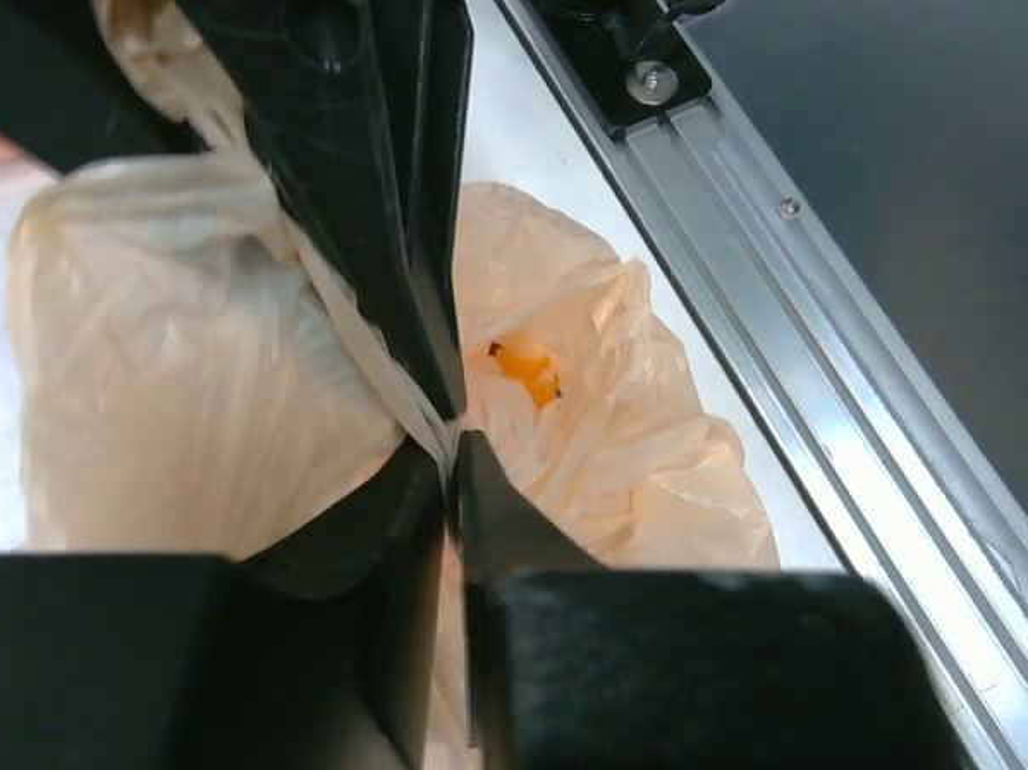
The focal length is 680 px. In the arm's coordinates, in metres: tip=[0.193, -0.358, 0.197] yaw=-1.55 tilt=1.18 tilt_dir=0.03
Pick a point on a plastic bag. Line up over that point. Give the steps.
Plastic bag: at (621, 459)
Going straight down, the gripper lands at: (451, 442)
Gap right in the image ≈ 0.051 m
Gap up in the image ≈ 0.009 m, after correcting for the viewing angle (in raw pixels, the point is below the landing spot)
Image right, in the arm's axes = (cos(yaw), sin(yaw)) = (cos(-1.55), sin(-1.55)) = (0.021, -1.000)
Image up, in the arm's axes = (-sin(yaw), cos(yaw)) = (1.000, 0.021)
Move = gap right · image right + gap up · image up = 0.051 · (0.021, -1.000) + 0.009 · (1.000, 0.021) = (0.010, -0.051) m
Target = tip + move = (0.193, -0.358) + (0.010, -0.051) = (0.203, -0.409) m
Length of the move = √(0.010² + (-0.051)²) = 0.052 m
Lined up before the move (within 0.02 m)? 0.052 ≥ 0.02, so no
